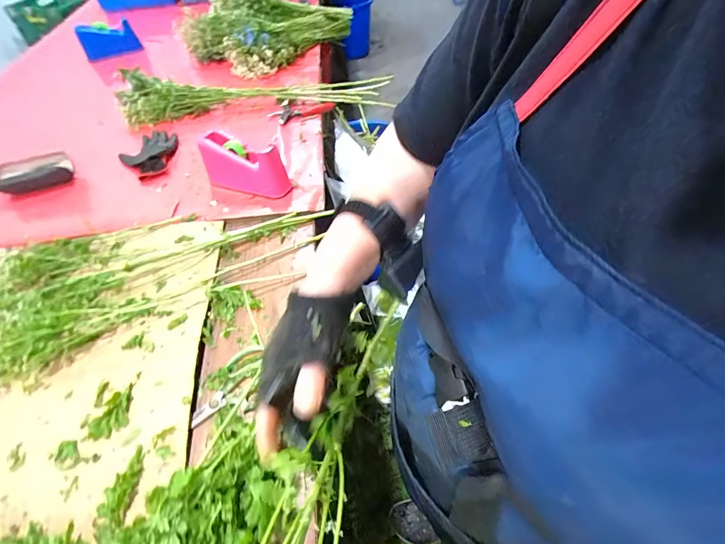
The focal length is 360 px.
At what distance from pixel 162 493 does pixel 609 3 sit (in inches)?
19.41

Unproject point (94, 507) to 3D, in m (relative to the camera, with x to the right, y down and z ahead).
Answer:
(-0.340, 0.299, 0.458)

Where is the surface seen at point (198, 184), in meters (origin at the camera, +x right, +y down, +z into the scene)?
(-0.398, -0.213, 0.879)

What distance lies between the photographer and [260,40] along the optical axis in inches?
50.23

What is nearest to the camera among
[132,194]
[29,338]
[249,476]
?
[249,476]

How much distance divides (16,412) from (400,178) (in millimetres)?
1109

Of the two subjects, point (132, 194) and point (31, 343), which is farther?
point (132, 194)

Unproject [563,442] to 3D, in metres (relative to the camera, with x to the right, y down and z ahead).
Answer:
(0.086, 0.073, 0.155)

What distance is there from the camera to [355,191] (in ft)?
4.02

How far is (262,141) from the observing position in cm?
112.3

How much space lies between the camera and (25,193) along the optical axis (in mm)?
873

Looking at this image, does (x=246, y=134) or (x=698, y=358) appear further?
(x=246, y=134)

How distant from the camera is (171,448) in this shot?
49.2 cm

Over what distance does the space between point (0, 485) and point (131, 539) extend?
1.053ft

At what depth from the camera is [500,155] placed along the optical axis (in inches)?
7.38

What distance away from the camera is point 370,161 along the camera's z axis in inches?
48.14

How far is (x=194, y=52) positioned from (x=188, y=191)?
0.92 metres

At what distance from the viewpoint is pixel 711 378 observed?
113 millimetres

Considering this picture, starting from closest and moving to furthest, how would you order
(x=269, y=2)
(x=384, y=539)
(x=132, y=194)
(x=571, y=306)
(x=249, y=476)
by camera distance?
(x=571, y=306)
(x=249, y=476)
(x=132, y=194)
(x=384, y=539)
(x=269, y=2)

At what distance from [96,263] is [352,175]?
0.77m

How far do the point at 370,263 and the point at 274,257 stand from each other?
401 mm

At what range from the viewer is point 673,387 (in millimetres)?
121

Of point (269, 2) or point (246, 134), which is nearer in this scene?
point (246, 134)
